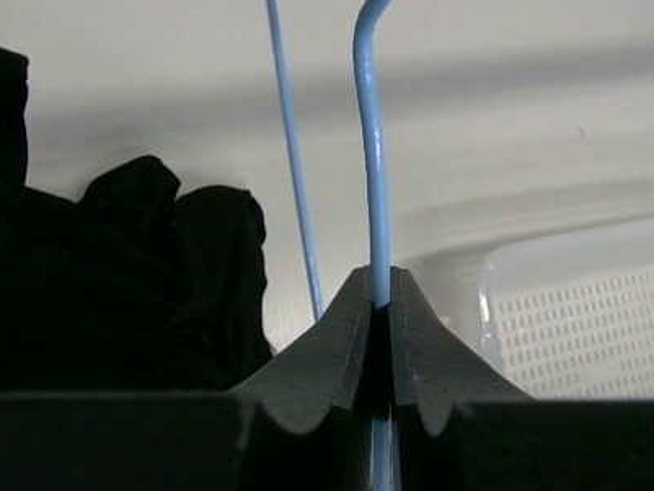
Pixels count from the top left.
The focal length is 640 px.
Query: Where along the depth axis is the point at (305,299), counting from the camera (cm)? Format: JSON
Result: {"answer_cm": 53.9}
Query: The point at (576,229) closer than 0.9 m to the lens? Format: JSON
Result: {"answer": true}
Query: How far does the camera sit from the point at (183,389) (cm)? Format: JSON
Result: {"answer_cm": 41.3}
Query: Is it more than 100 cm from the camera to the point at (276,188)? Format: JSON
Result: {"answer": false}
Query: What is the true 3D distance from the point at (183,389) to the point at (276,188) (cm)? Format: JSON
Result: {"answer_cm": 19.7}
